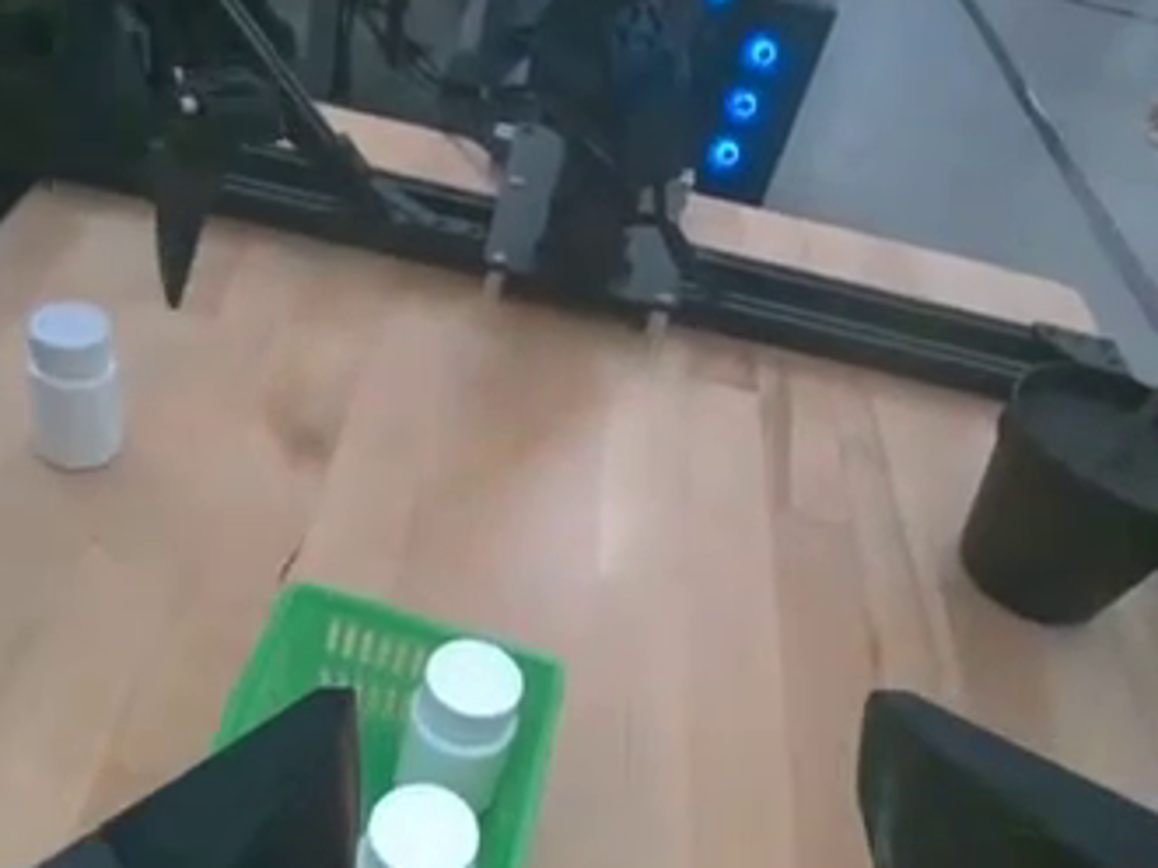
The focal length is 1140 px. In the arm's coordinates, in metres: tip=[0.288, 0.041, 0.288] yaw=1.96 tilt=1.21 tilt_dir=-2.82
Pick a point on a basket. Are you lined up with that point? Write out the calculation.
Basket: pixel (341, 642)
Going straight down, the gripper lands: below the picture
Error right in the picture: about -0.029 m
Error up in the picture: about 0.255 m
Picture right, in the arm's axes = (cos(yaw), sin(yaw)) = (cos(1.96), sin(1.96)) = (-0.379, 0.925)
Picture up, in the arm's axes = (-sin(yaw), cos(yaw)) = (-0.925, -0.379)
Move = error right * picture right + error up * picture up = -0.029 * (-0.379, 0.925) + 0.255 * (-0.925, -0.379) = (-0.225, -0.123) m
Target = tip + move = (0.288, 0.041) + (-0.225, -0.123) = (0.063, -0.082) m
Distance to move = sqrt((-0.225)^2 + (-0.123)^2) = 0.256 m
Lined up (within 0.02 m)? 0.256 >= 0.02, so no
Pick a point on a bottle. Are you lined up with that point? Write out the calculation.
Bottle: pixel (456, 733)
Going straight down, the gripper lands: below the picture
Error right in the picture: about 0.017 m
Error up in the picture: about 0.199 m
Picture right, in the arm's axes = (cos(yaw), sin(yaw)) = (cos(1.96), sin(1.96)) = (-0.379, 0.925)
Picture up, in the arm's axes = (-sin(yaw), cos(yaw)) = (-0.925, -0.379)
Move = error right * picture right + error up * picture up = 0.017 * (-0.379, 0.925) + 0.199 * (-0.925, -0.379) = (-0.191, -0.060) m
Target = tip + move = (0.288, 0.041) + (-0.191, -0.060) = (0.097, -0.019) m
Distance to move = sqrt((-0.191)^2 + (-0.060)^2) = 0.200 m
Lined up (within 0.02 m)? 0.200 >= 0.02, so no
